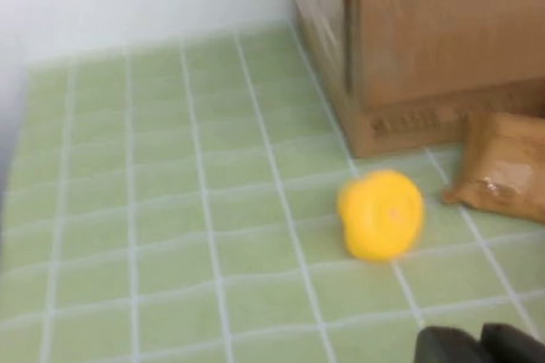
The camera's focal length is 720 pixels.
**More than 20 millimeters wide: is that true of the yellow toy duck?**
Yes.

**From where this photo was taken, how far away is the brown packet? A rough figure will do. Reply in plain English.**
The z-distance from the camera to the brown packet is 385 millimeters.

